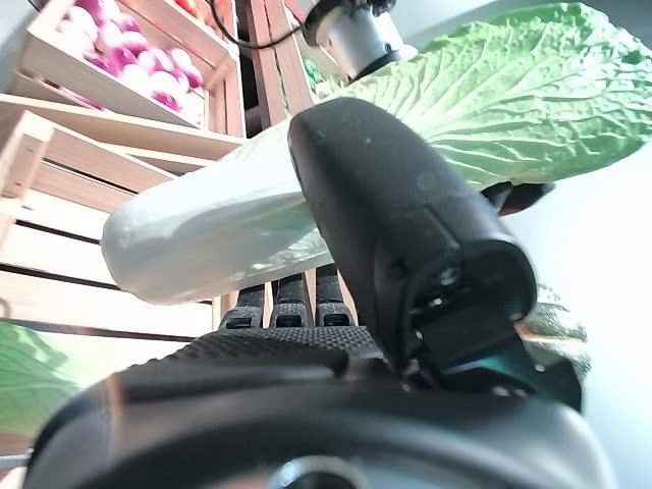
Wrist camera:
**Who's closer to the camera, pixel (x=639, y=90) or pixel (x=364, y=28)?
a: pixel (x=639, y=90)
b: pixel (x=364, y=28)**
a

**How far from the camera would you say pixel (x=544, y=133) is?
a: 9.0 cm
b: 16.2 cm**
b

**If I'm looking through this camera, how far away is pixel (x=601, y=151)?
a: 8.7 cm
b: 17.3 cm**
b

